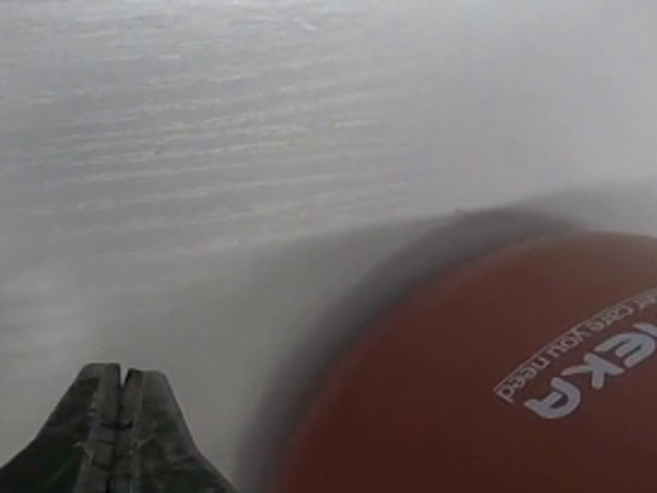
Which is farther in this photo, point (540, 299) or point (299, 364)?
point (299, 364)

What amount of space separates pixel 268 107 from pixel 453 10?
1.68 inches

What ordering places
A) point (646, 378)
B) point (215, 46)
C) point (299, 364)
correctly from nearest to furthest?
point (646, 378)
point (215, 46)
point (299, 364)

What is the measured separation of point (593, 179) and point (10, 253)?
5.19 inches

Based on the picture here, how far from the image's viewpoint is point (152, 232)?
17.4cm

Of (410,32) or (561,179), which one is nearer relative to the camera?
(410,32)

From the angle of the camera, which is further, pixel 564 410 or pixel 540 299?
pixel 540 299

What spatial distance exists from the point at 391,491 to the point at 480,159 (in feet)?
0.260

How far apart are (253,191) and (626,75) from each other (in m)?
0.091

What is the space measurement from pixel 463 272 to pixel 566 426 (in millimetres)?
51

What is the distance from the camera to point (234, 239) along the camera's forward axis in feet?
0.602

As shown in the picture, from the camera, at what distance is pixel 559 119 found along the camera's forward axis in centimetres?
21.4

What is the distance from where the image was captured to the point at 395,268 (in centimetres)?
20.5

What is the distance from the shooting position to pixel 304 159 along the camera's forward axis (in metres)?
0.186

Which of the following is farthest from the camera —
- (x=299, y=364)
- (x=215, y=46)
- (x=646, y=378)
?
(x=299, y=364)

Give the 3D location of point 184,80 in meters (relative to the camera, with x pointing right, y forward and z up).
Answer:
(-0.026, 0.168, 0.030)

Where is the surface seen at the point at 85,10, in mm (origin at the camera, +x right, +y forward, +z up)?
(-41, 155, 40)

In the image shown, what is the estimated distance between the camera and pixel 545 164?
216mm

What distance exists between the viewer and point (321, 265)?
0.642ft

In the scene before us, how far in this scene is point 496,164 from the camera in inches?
8.26

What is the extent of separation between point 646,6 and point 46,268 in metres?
0.139

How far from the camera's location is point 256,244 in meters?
0.186

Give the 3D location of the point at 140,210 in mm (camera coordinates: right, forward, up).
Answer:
(-35, 172, 7)
